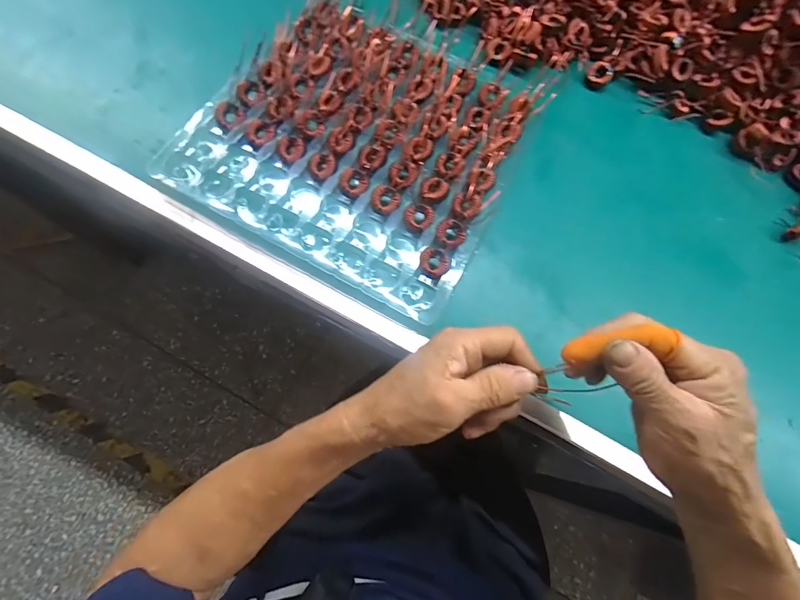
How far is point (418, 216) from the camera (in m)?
0.341
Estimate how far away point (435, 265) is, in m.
0.328
